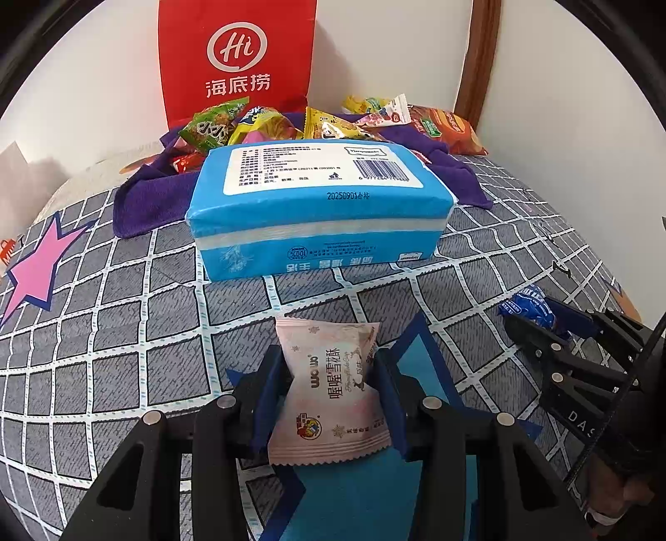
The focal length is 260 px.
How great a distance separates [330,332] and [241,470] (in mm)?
75

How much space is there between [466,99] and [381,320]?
722 mm

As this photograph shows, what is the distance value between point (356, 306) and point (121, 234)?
0.672ft

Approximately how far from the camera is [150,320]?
126 mm

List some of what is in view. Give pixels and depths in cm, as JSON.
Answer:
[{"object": "blue tissue pack", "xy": [316, 208], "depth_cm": 12.8}, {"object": "pink snack packet", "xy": [333, 391], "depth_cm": 9.6}, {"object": "checked bedsheet", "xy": [125, 333], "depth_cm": 11.8}]

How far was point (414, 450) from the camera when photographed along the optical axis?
6.1cm

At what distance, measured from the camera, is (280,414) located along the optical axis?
3.58 inches

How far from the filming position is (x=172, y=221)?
18.7 centimetres

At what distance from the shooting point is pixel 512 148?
18.00 inches

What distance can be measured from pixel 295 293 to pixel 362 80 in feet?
1.760

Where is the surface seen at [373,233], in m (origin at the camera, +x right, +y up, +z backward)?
(0.027, 0.033, -0.149)

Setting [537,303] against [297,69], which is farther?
[297,69]

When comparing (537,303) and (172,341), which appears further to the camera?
(537,303)

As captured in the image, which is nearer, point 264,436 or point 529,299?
point 264,436

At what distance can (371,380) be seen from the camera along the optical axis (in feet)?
0.348

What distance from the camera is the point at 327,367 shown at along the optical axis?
0.333 feet

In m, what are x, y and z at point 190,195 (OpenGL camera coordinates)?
(-0.116, 0.078, -0.182)

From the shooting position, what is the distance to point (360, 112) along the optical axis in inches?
15.35
